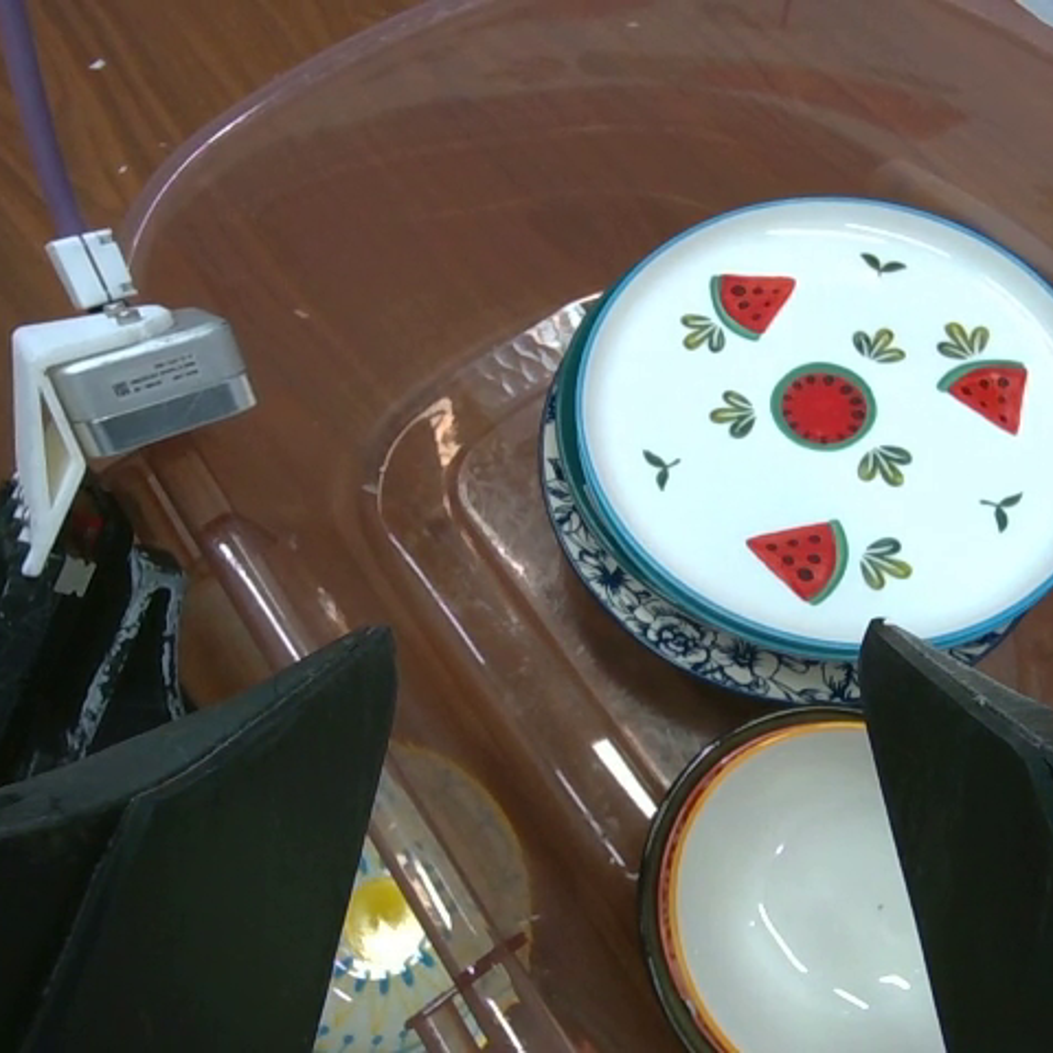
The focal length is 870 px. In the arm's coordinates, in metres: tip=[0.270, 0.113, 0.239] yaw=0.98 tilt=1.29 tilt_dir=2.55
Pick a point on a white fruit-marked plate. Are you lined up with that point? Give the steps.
White fruit-marked plate: at (847, 417)
Where the gripper would land if lowered vertically: (626, 802)
Error right in the picture: about 0.087 m
Error up in the picture: about 0.138 m
Picture right, in the arm's axes = (cos(yaw), sin(yaw)) = (cos(0.98), sin(0.98)) = (0.557, 0.830)
Picture up, in the arm's axes = (-sin(yaw), cos(yaw)) = (-0.830, 0.557)
Move = error right * picture right + error up * picture up = 0.087 * (0.557, 0.830) + 0.138 * (-0.830, 0.557) = (-0.066, 0.149) m
New position = tip + move = (0.270, 0.113) + (-0.066, 0.149) = (0.204, 0.262) m
Distance to move = sqrt((-0.066)^2 + 0.149^2) = 0.163 m
Lined up (within 0.02 m)? 0.163 >= 0.02, so no
